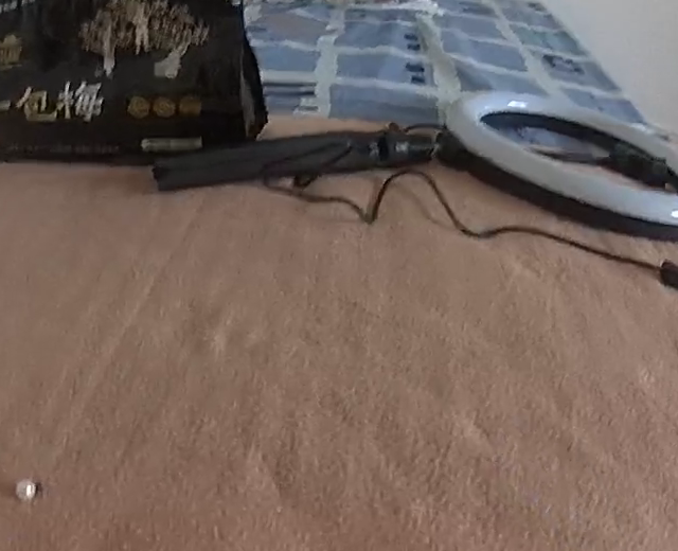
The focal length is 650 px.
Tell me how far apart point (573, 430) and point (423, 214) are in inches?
7.91

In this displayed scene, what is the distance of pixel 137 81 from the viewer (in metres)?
0.453

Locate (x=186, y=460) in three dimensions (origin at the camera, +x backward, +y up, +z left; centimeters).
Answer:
(-25.9, -7.7, 6.4)

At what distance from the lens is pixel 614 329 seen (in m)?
0.363

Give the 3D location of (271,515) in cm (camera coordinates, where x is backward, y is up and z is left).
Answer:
(-24.0, -9.3, 2.6)

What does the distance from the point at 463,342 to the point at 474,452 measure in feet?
0.254

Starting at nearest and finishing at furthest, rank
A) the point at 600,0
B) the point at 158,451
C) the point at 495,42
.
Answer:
1. the point at 158,451
2. the point at 495,42
3. the point at 600,0

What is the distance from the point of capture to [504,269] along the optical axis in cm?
40.1

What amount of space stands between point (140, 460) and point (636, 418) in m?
0.241

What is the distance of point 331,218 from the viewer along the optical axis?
43.3 cm

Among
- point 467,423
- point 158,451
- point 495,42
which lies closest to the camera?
point 158,451

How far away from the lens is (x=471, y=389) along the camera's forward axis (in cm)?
30.8

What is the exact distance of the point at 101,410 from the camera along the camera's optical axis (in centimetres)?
28.0

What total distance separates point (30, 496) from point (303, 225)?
0.249 meters

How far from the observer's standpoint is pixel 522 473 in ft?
0.877

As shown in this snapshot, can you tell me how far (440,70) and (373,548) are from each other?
2.292 feet

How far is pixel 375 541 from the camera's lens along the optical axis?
234mm

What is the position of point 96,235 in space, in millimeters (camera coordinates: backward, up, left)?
(-404, 30, 155)

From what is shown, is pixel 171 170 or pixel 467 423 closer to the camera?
pixel 467 423

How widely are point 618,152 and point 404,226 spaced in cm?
27.1

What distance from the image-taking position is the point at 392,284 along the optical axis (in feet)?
1.237

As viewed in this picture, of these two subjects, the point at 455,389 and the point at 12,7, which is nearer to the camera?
the point at 455,389
